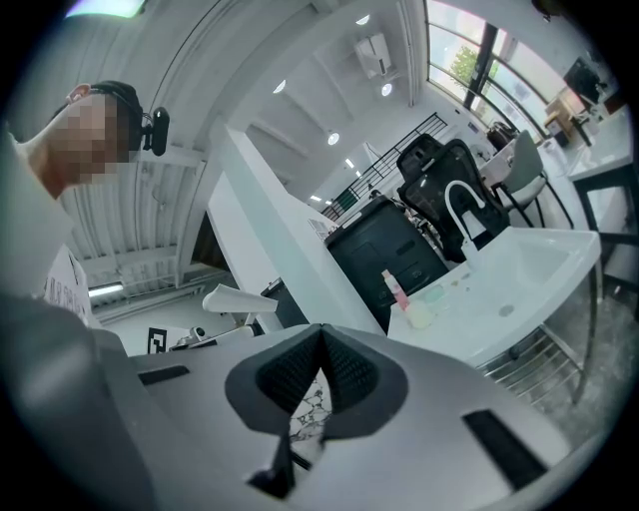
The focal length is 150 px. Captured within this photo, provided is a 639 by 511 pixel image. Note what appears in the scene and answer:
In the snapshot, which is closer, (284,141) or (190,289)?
(190,289)

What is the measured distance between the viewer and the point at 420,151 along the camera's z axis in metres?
0.657

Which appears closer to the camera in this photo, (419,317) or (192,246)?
(419,317)

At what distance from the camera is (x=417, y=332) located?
1.510 ft

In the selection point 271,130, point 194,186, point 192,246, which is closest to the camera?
point 194,186

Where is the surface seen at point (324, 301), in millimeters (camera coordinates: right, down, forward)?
(19, 223, 669)

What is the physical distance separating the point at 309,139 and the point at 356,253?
5.377 metres

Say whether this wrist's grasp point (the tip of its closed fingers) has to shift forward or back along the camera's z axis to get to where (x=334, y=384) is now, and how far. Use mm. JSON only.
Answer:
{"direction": "back", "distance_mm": 25}

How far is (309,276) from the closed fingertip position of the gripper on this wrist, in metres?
0.589

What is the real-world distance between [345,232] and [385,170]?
213.71 inches

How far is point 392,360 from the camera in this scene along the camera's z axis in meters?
0.060

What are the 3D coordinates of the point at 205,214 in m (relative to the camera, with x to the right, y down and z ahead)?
(-1.523, -0.513, 1.676)

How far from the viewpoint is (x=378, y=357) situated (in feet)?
0.208

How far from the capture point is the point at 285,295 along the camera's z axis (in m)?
1.153

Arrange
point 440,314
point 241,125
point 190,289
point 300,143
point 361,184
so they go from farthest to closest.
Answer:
point 361,184, point 300,143, point 190,289, point 241,125, point 440,314

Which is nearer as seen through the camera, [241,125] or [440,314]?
[440,314]

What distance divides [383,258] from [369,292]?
0.718 ft

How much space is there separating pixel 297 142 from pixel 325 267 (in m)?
5.338

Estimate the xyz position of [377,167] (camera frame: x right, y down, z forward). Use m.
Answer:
(2.162, -3.263, 5.097)

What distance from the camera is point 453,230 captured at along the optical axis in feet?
2.572

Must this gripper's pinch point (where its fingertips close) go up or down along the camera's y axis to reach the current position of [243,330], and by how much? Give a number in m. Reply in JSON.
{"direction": "down", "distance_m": 0.059}

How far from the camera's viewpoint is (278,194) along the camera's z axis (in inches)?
33.87

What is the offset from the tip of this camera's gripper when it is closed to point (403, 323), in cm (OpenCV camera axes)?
(34.9, 24.0, 43.9)

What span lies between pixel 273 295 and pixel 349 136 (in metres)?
6.127

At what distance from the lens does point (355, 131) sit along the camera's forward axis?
4.636 meters

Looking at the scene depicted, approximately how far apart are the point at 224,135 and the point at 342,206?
538.2cm

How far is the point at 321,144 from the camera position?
16.401 ft
